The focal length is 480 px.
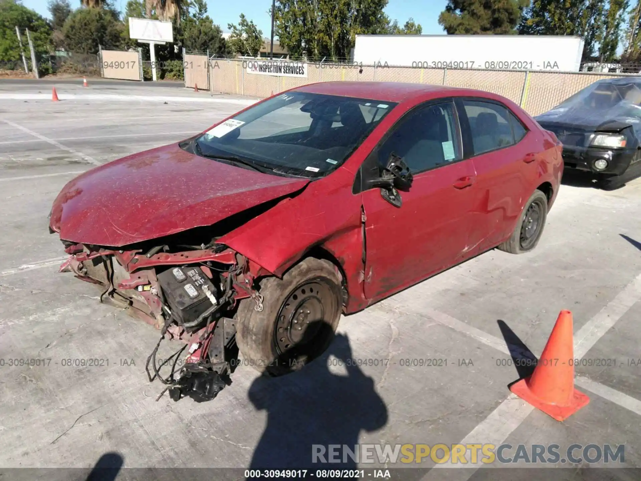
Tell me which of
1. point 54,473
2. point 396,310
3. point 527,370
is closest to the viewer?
point 54,473

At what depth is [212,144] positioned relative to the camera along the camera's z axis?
3.89 meters

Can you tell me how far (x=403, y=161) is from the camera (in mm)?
3209

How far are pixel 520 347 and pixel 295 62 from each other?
23.6 meters

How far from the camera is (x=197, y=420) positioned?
2.72 m

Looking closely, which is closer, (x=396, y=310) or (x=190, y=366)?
(x=190, y=366)

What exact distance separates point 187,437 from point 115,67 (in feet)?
144

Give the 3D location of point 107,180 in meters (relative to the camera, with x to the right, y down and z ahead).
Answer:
(-1.46, -0.41, 3.26)

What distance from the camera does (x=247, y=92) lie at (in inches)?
1086

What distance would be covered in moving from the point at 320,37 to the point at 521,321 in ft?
119

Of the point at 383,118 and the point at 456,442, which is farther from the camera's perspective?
the point at 383,118

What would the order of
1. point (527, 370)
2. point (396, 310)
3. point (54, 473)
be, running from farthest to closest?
point (396, 310)
point (527, 370)
point (54, 473)

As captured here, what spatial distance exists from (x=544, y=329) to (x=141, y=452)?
3.06m

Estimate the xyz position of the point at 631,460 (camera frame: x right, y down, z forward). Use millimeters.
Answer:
(1674, 1180, 2562)

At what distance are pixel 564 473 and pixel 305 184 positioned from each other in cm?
213

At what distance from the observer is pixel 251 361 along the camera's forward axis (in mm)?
2908

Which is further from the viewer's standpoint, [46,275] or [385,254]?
[46,275]

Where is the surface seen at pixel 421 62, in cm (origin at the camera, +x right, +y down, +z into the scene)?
(593, -1050, 2809)

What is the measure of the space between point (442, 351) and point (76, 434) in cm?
239

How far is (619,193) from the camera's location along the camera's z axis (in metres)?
8.16

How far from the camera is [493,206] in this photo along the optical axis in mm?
4293

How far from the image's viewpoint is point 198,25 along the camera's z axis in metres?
43.7

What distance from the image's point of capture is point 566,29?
4038 cm
